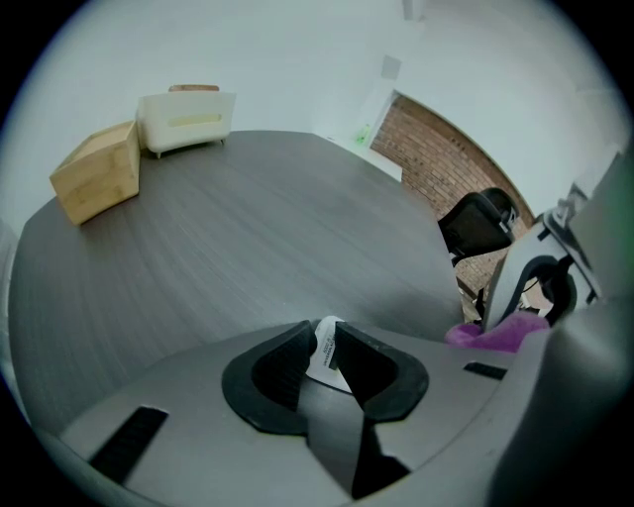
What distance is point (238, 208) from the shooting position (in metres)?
0.178

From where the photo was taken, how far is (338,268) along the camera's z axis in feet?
0.575

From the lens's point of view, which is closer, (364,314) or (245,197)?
(364,314)

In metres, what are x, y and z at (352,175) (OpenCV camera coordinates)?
(0.099, -0.235, 0.429)

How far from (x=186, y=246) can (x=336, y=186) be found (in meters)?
0.304

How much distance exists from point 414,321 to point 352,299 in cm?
9.7

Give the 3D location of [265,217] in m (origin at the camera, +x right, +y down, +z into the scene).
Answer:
(-0.071, -0.045, 0.186)

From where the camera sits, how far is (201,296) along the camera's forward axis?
0.103 metres

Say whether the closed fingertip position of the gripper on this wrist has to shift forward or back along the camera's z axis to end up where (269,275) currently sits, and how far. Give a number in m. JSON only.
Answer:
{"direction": "forward", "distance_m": 0.029}

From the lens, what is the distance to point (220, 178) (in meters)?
0.204

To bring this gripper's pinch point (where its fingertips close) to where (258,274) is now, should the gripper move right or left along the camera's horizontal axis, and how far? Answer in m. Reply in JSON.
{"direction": "left", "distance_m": 0.067}

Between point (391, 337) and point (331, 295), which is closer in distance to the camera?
point (391, 337)

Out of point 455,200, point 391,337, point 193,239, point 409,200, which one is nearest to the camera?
point 391,337

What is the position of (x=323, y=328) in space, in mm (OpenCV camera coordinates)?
(3, 64, 117)

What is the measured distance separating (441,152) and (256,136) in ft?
5.643

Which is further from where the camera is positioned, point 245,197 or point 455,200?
point 455,200

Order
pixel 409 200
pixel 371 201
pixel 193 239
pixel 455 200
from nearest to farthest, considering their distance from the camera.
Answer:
pixel 193 239 → pixel 371 201 → pixel 409 200 → pixel 455 200

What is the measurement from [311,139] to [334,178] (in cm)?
45.1

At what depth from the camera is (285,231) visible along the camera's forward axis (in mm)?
183

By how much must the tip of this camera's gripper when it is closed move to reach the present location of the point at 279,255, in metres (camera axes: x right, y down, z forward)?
(-0.051, -0.048, 0.047)

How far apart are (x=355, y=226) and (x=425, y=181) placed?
167.4 centimetres

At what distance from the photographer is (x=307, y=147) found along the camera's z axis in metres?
0.485

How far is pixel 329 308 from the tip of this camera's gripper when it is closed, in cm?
3.0

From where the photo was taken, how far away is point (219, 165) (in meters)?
0.227

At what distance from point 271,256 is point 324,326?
87mm

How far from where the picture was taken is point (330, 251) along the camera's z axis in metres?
0.189

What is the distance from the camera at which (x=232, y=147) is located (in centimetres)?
29.6
